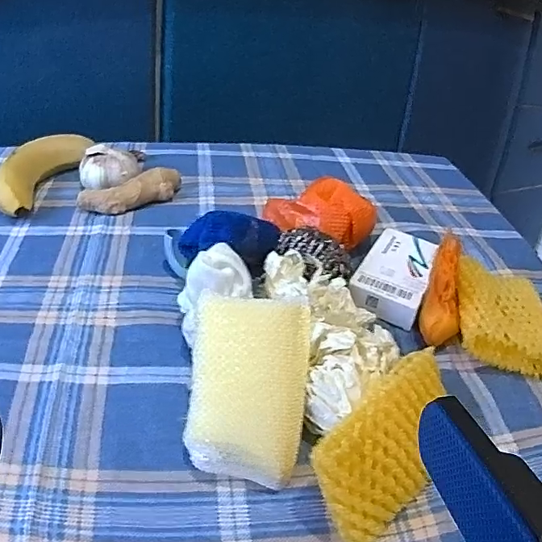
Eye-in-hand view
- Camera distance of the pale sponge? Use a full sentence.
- The photo places the pale sponge at a depth of 21.5 centimetres.
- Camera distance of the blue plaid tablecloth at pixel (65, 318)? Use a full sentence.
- The photo places the blue plaid tablecloth at a depth of 29.9 centimetres.
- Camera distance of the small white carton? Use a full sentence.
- The photo places the small white carton at a depth of 31.9 centimetres.
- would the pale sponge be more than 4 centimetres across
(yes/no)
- yes
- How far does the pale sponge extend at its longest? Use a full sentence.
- Taking its longest dimension, the pale sponge measures about 8.3 centimetres.
